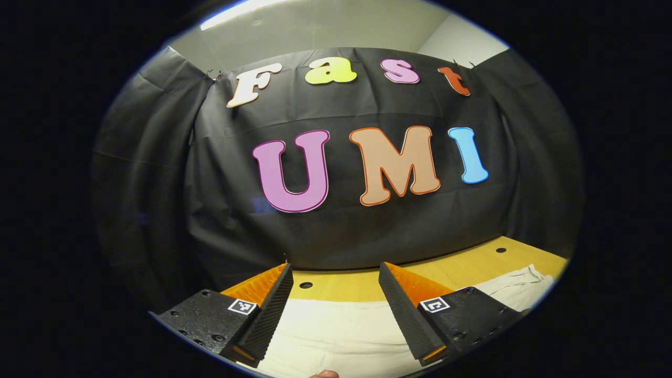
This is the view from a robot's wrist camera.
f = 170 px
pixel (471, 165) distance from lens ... 53.7 cm
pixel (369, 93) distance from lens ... 55.5 cm
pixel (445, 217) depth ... 58.9 cm
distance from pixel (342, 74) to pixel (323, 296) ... 99.5 cm
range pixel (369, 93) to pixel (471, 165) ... 54.7 cm
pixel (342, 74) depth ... 55.2 cm
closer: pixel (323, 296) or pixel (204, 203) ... Pixel (323, 296)
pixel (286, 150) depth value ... 59.4 cm
